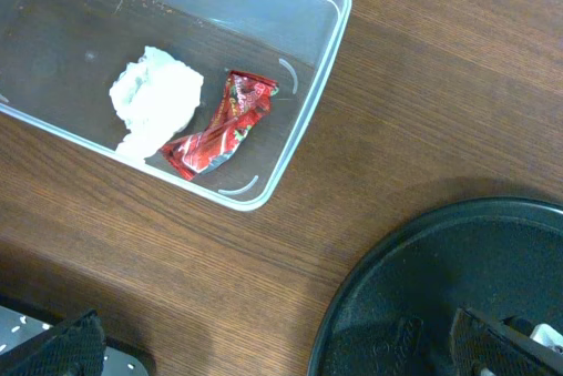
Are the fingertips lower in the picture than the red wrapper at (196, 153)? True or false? True.
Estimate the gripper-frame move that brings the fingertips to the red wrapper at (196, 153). 6.9 centimetres left, 2.4 centimetres down and 21.3 centimetres forward.
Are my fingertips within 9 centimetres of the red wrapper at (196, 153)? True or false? False.
